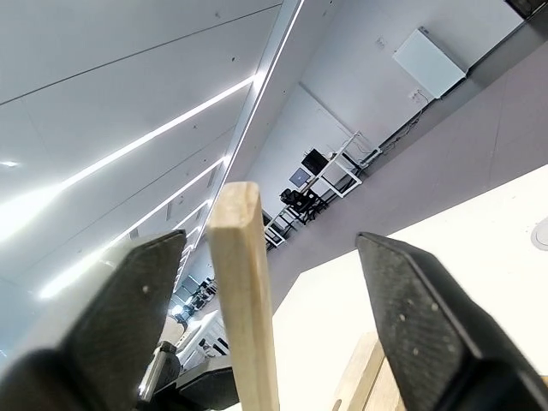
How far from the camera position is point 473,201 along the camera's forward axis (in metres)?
0.403

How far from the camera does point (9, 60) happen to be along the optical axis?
4.889 feet

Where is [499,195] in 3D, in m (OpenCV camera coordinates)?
(0.316, -0.034, 0.362)

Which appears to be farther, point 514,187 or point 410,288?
point 514,187

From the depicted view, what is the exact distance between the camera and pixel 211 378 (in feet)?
0.535

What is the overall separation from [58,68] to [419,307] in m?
2.498

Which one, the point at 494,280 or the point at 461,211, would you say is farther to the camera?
the point at 461,211

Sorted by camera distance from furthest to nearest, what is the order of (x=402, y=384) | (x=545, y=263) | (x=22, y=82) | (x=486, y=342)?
(x=22, y=82) → (x=545, y=263) → (x=402, y=384) → (x=486, y=342)

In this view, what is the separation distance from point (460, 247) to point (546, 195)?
10.5cm

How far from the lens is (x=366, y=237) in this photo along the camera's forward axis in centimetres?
9.2

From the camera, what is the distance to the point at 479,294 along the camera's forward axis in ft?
0.878

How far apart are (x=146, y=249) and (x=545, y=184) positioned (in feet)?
1.413

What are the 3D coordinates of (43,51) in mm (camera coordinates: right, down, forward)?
(-1451, -1065, 1607)

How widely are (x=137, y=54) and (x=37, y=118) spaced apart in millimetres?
909

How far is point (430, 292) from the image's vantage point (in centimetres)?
6.0

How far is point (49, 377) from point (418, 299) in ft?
0.262

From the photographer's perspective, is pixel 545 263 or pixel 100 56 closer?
pixel 545 263

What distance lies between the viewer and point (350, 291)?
513 mm

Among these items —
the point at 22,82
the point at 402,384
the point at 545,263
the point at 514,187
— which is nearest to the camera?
the point at 402,384

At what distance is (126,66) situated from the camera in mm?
2145

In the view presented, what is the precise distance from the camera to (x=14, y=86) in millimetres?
1615

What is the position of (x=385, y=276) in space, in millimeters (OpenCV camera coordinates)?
(34, 17, 79)

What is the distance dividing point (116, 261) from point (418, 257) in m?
0.079
